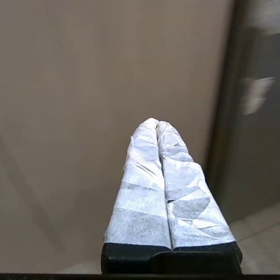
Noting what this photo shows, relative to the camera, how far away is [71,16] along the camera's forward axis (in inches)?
16.60

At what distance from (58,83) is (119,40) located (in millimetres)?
143

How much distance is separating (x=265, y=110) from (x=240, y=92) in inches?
3.43

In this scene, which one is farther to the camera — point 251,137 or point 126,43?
point 251,137

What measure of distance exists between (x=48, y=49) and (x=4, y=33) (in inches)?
2.78

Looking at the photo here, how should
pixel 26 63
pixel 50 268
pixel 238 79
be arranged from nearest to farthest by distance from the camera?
pixel 26 63 < pixel 238 79 < pixel 50 268

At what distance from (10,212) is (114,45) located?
49.8 centimetres

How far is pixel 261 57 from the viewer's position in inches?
20.38

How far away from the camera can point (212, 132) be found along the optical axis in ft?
2.430

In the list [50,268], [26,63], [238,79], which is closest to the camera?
[26,63]

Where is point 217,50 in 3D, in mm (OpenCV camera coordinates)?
(175, -204, 578)

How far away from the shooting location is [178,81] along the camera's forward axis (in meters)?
0.588

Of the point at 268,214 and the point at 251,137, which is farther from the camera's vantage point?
the point at 268,214

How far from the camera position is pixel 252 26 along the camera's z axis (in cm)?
54.2

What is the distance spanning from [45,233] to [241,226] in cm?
73.4

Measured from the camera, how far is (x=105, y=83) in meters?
0.522

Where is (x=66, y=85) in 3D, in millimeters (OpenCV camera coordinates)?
(-144, -107, 493)

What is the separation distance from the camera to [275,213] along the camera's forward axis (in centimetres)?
103.0

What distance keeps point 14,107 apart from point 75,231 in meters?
0.480

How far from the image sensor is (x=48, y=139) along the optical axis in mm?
553

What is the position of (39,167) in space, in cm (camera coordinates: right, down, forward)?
(-23.9, 6.6, 59.2)

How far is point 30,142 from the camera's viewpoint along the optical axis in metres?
0.542

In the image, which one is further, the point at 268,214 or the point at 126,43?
the point at 268,214
